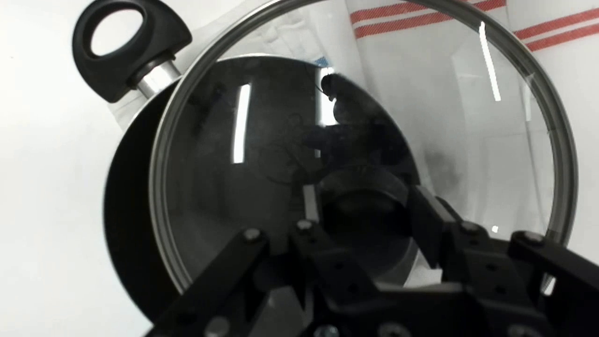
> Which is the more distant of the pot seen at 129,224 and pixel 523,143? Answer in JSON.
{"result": "pixel 523,143"}
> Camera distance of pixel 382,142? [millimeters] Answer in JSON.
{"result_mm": 196}
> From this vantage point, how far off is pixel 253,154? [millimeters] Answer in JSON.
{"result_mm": 202}
